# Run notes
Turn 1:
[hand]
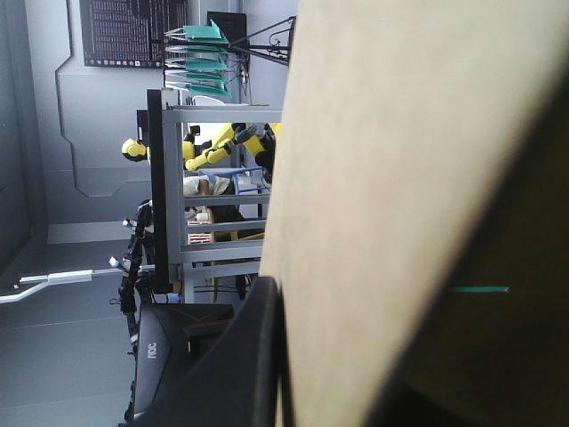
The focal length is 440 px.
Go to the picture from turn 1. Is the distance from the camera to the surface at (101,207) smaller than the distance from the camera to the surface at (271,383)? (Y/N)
N
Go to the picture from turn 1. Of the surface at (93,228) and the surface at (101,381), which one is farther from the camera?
the surface at (93,228)
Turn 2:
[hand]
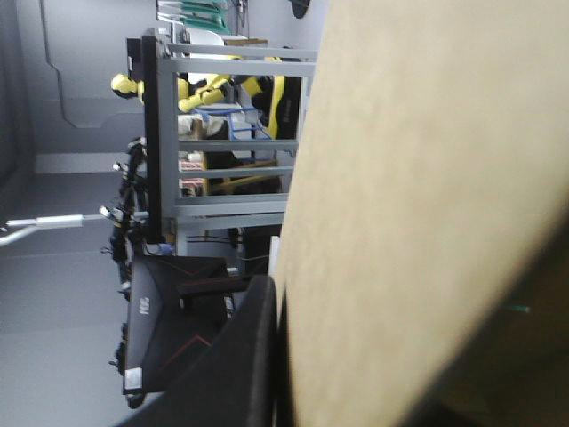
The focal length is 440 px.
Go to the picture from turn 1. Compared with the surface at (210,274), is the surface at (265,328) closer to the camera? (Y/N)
Y
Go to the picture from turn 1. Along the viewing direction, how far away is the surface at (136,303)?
~2.42 meters
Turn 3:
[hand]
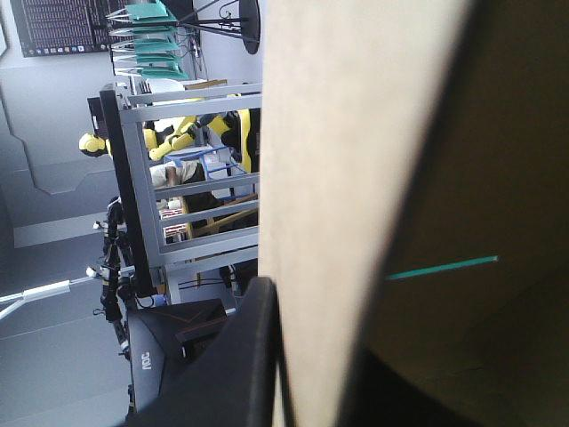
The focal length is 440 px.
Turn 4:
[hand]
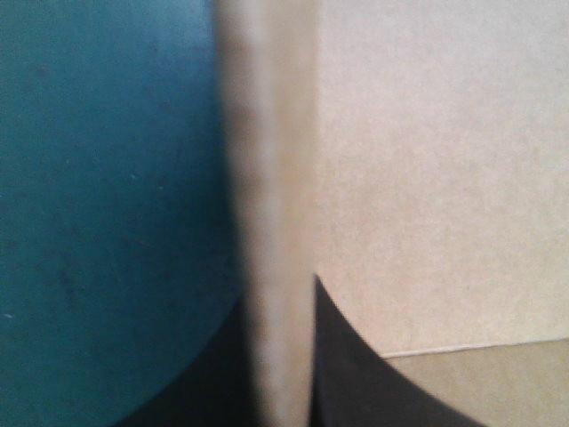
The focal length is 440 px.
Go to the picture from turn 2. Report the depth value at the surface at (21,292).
~4.58 meters
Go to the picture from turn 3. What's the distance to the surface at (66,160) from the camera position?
~6.36 meters
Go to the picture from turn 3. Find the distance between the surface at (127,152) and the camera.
~1.95 meters
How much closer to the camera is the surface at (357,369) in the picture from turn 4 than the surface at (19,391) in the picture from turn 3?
4.12 meters
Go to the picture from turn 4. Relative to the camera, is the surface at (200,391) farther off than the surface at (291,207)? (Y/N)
N
